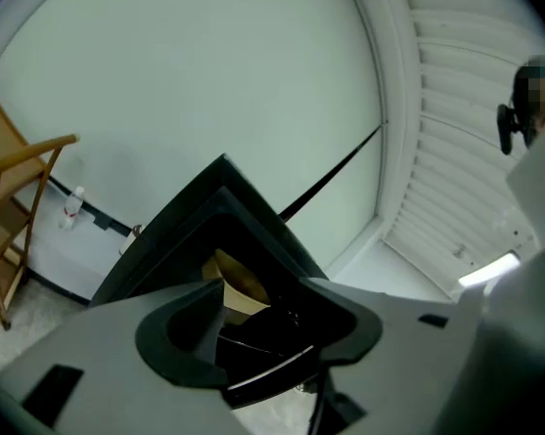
Does the gap between the lens and point (389, 289) exceed 190 cm? Return a boolean.

true

Could you estimate how far point (329, 113) is from the camera in cm?

Maybe 81 cm.

Point (337, 255) — depth in cm?

Roughly 243 cm from the viewpoint.

depth from camera for point (357, 278)
Use cm.

I'd say 303 cm.

